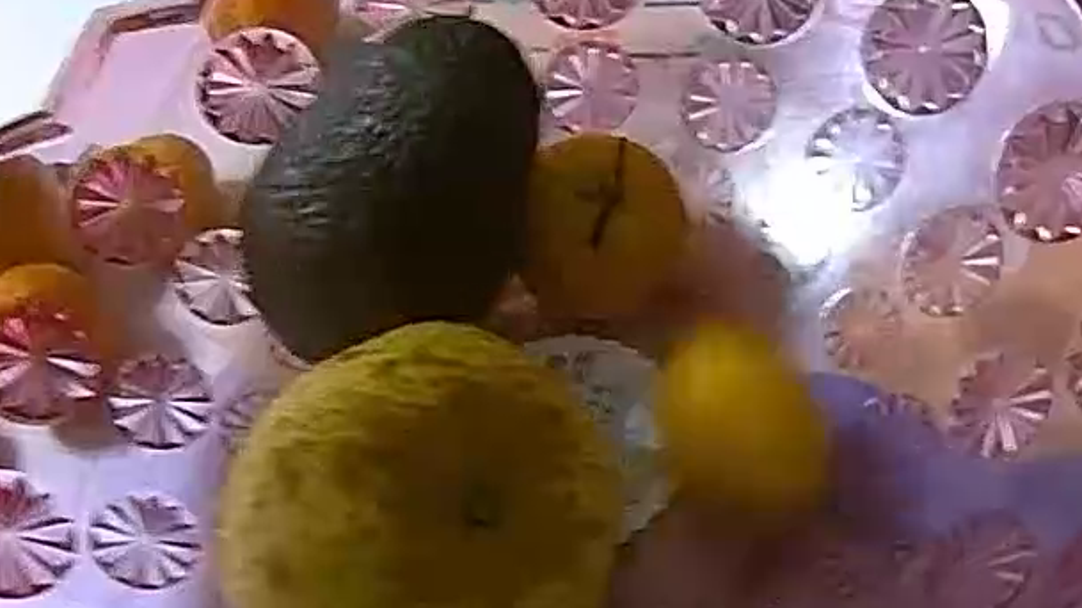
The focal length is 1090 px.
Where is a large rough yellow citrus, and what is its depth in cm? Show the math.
Pixel: (420, 520)
Edges: (229, 475), (607, 574)
Size in the image = sqrt((607 - 229)^2 + (574 - 475)^2) = 391 px
Actual size ≈ 6.3 cm
Depth = focal length * actual size / size in the image = 1090 * 6.3 / 391 = 17.6 cm
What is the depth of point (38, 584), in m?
0.191
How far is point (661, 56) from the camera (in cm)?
24.7
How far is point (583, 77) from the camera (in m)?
0.252
